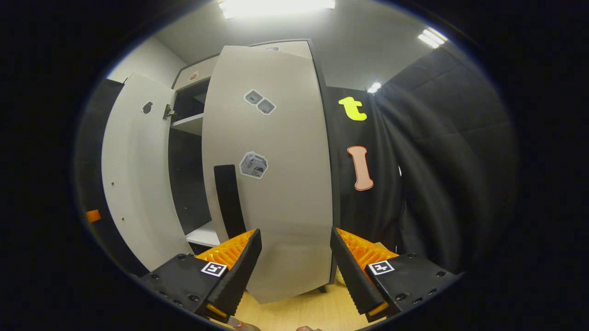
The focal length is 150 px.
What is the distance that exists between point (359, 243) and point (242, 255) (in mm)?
97

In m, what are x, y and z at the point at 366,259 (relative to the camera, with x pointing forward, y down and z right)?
(0.079, 0.075, 0.052)

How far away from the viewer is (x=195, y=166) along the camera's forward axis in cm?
49.7

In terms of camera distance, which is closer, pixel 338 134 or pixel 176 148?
pixel 176 148

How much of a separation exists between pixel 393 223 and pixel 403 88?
112.8 centimetres

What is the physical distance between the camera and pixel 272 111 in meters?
0.27

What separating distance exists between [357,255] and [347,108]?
1.17 meters

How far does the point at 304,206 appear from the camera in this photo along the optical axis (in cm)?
28.5

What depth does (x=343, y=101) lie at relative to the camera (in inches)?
40.71

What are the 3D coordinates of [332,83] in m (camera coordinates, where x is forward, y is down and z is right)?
(1.147, -0.926, 0.352)

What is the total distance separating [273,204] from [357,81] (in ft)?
5.06

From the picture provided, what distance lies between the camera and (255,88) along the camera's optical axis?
0.27m

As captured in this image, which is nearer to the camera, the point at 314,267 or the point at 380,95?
the point at 314,267

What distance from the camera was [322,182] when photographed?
0.29 metres

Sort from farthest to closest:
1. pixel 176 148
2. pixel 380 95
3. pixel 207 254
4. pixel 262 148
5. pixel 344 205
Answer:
pixel 380 95 → pixel 344 205 → pixel 176 148 → pixel 262 148 → pixel 207 254

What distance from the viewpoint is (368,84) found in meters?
1.14

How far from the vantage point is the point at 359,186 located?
844 mm

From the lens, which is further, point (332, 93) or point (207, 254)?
point (332, 93)

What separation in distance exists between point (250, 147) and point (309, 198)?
16.2cm

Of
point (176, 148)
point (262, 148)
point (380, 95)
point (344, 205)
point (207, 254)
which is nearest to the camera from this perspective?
point (207, 254)

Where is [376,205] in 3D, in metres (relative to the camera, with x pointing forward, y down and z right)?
(0.881, 0.289, 0.559)

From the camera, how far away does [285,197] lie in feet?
0.92

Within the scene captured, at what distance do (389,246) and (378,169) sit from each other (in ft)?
2.27
